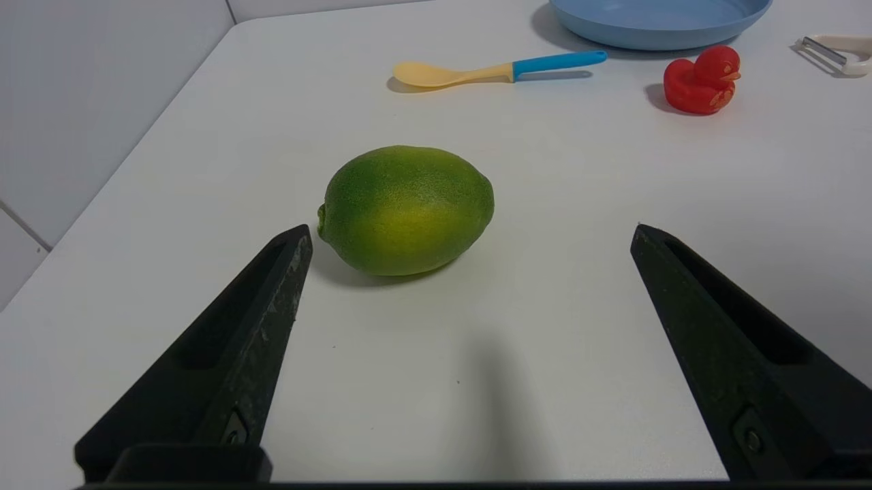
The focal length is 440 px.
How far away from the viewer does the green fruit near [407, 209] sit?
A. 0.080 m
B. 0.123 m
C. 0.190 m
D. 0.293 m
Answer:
C
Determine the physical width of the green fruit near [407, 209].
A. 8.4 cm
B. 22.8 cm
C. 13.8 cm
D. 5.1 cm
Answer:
A
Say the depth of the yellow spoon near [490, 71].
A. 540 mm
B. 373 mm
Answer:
B
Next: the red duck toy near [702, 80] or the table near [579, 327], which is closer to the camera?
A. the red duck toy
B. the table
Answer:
B
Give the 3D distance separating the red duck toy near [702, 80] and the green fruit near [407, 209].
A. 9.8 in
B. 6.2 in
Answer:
A
